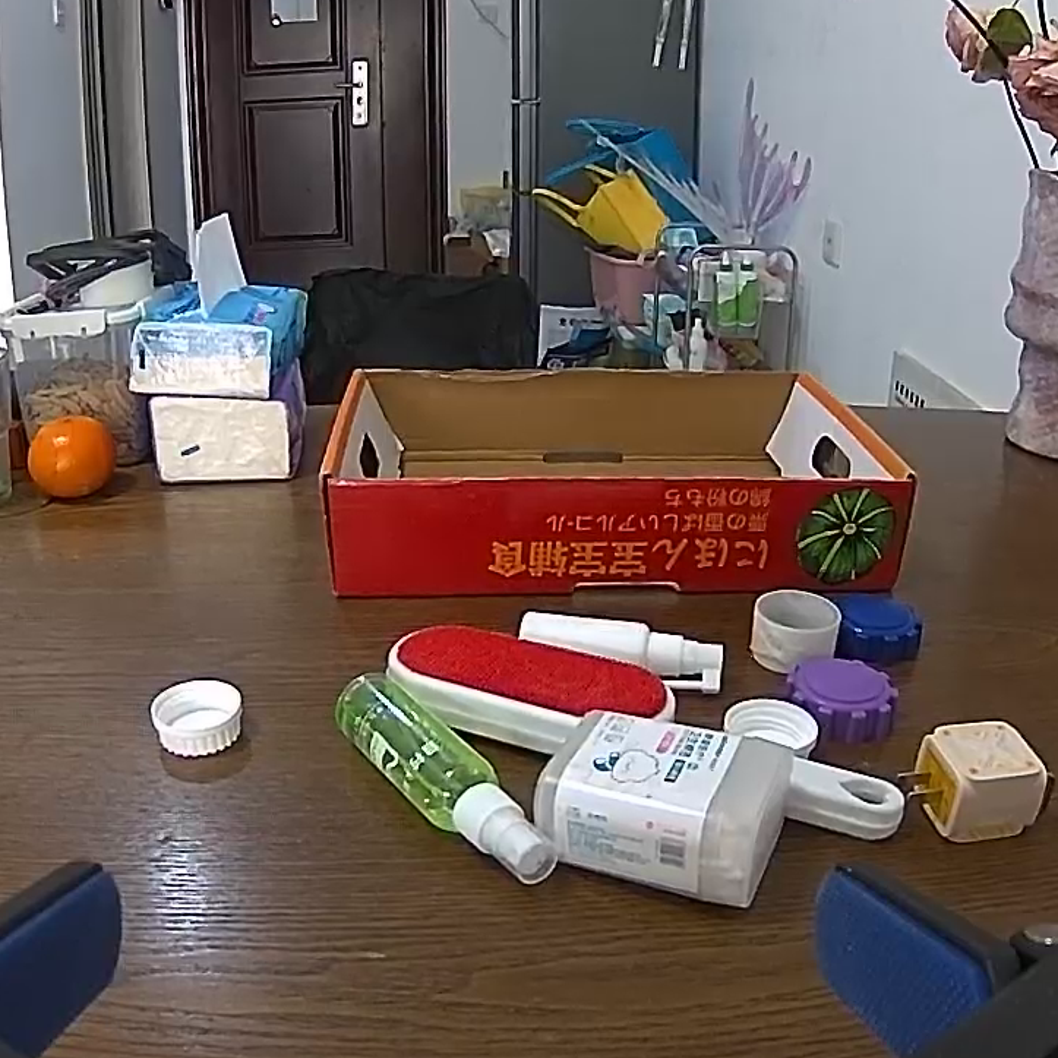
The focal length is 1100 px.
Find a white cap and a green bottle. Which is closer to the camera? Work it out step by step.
White cap: at (489, 817), depth ≈ 39.6 cm
Green bottle: at (384, 719), depth ≈ 44.6 cm
Comparison: 39.6 < 44.6
Closer to the camera: white cap
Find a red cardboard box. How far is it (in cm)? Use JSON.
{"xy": [448, 514], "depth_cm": 57.9}
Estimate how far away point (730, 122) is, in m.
2.738
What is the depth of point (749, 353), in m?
2.312
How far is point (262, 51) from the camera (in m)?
4.445
